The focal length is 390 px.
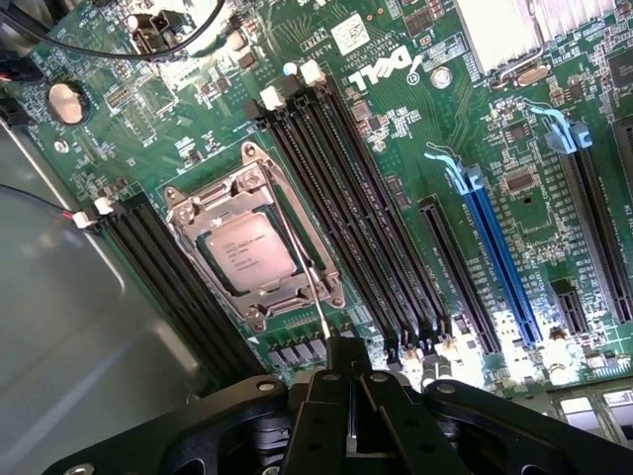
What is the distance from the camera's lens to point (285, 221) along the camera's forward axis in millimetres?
202

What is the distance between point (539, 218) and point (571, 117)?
4.5 centimetres

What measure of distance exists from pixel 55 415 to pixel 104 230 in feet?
0.345

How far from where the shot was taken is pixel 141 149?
0.210m

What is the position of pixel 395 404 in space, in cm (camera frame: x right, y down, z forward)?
(1.9, 3.9, 9.3)

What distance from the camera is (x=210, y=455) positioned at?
8.8 centimetres

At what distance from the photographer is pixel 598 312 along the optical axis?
18.9cm

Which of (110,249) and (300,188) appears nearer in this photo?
(300,188)

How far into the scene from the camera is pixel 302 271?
0.694 ft

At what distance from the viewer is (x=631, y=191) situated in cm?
16.2

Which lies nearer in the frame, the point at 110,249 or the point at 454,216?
the point at 454,216

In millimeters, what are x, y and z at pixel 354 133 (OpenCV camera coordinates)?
(17, -48, 173)

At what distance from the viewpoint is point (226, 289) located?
23.2 centimetres

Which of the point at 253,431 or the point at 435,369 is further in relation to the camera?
the point at 435,369

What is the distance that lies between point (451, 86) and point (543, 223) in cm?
7.5

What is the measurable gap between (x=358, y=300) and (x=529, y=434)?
0.455 ft

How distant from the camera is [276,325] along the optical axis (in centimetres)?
24.1

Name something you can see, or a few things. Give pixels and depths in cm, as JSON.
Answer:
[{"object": "cpu", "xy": [249, 249], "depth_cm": 21.1}, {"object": "motherboard", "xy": [395, 130], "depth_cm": 17.5}]
